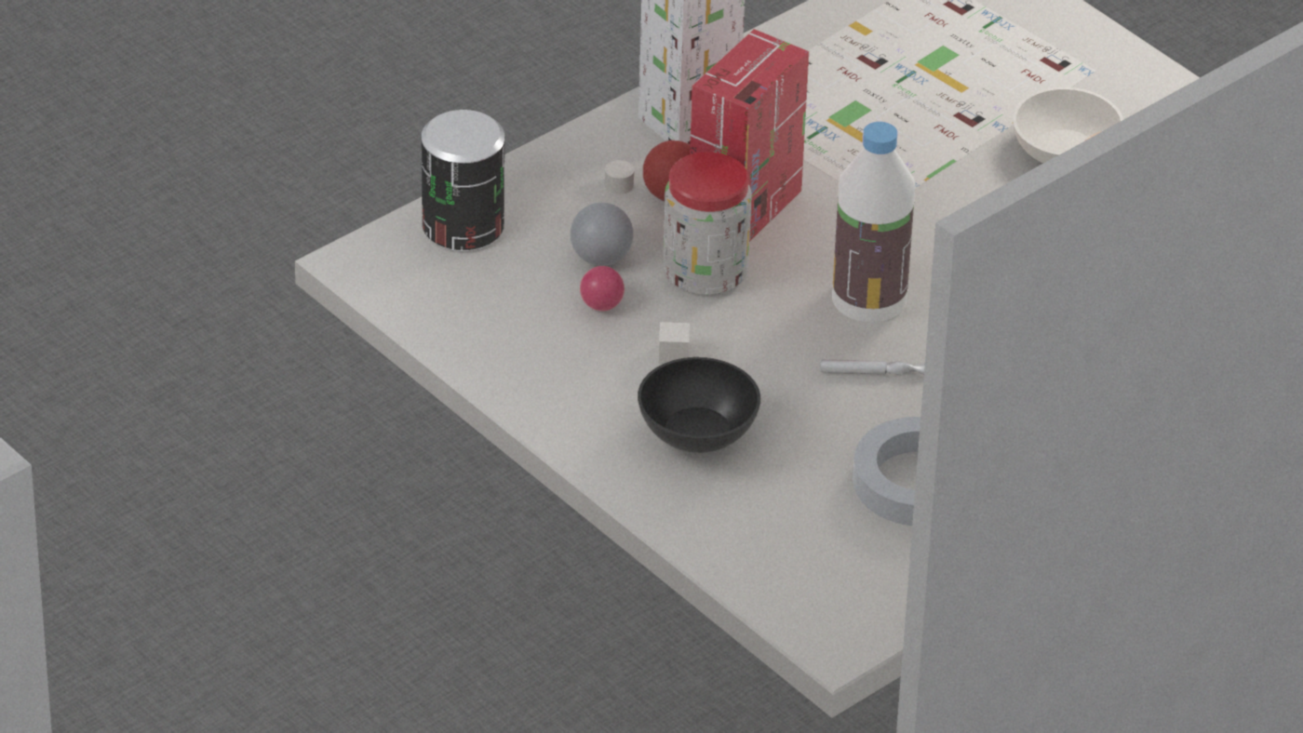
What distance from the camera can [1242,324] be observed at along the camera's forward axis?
4072 mm

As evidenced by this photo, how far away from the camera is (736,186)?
176.05 inches

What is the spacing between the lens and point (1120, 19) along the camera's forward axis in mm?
5875

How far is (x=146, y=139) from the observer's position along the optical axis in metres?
5.663

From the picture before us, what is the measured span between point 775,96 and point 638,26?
134.2cm

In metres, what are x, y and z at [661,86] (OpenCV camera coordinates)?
(0.009, -0.256, 4.664)

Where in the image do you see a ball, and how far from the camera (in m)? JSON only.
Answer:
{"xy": [602, 288], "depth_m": 4.484}

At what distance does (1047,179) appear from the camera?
12.400 feet

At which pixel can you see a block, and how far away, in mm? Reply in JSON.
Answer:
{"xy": [673, 341], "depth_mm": 4442}

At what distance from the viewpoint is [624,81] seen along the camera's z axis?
18.910 ft

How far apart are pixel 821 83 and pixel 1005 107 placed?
0.571 feet

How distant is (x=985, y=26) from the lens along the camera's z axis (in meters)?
4.841

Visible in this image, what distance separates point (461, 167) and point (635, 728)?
73.0cm

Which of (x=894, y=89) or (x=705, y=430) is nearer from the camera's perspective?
(x=705, y=430)

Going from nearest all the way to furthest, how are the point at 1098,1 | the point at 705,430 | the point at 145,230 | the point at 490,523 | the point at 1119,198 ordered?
the point at 1119,198 < the point at 705,430 < the point at 490,523 < the point at 145,230 < the point at 1098,1

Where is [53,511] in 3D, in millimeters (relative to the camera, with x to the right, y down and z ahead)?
(-610, 148, 5198)

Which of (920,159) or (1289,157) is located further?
(920,159)

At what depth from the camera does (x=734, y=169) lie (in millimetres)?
4490

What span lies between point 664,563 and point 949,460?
457 mm
